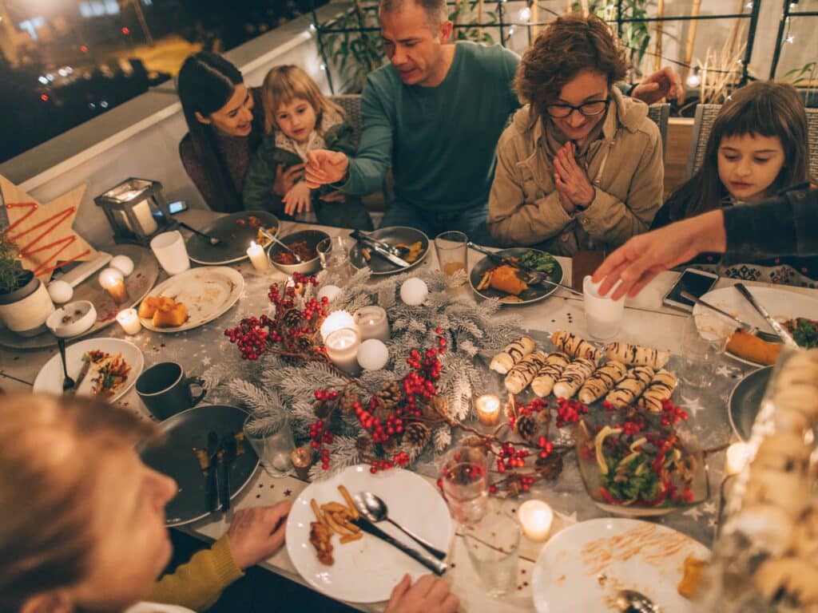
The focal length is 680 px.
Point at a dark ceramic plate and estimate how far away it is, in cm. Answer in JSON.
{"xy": [186, 462], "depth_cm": 126.6}
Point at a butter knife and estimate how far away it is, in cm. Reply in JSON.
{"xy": [402, 546], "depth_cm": 106.0}
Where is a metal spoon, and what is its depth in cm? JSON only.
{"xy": [382, 514], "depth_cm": 110.9}
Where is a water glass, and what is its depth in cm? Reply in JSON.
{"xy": [494, 551], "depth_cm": 98.5}
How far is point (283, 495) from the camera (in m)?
1.19
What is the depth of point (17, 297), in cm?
160.8
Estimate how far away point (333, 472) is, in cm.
116.3
